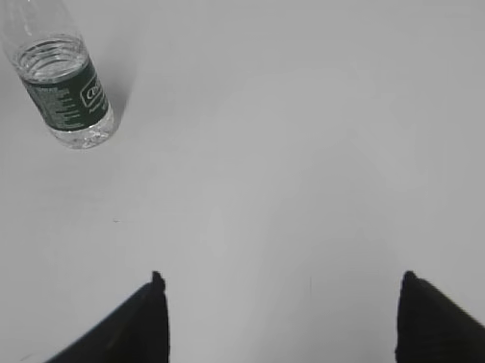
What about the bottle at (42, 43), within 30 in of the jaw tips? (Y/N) Y
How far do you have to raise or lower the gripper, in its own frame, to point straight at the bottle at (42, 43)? up by 1.6 in
